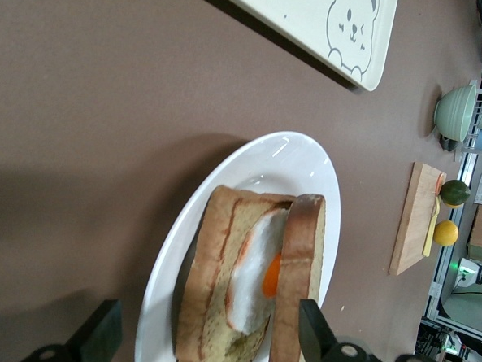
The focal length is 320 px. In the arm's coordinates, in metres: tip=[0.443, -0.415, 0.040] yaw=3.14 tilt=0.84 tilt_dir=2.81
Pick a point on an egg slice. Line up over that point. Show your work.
Egg slice: pixel (254, 274)
Going straight down, the gripper lands at: (207, 305)
Offset right in the picture ≈ 0.039 m
Offset up in the picture ≈ -0.002 m
Picture right, in the arm's axes = (cos(yaw), sin(yaw)) = (cos(3.14), sin(3.14)) = (-1.000, 0.002)
Picture up, in the arm's axes = (-sin(yaw), cos(yaw)) = (-0.002, -1.000)
Move = offset right * picture right + offset up * picture up = 0.039 * (-1.000, 0.002) + (-0.002) * (-0.002, -1.000) = (-0.039, 0.002) m
New position = tip + move = (0.443, -0.415) + (-0.039, 0.002) = (0.404, -0.413) m
Distance to move = sqrt((-0.039)^2 + 0.002^2) = 0.039 m
Lined up before moving (within 0.02 m)? 0.039 >= 0.02, so no
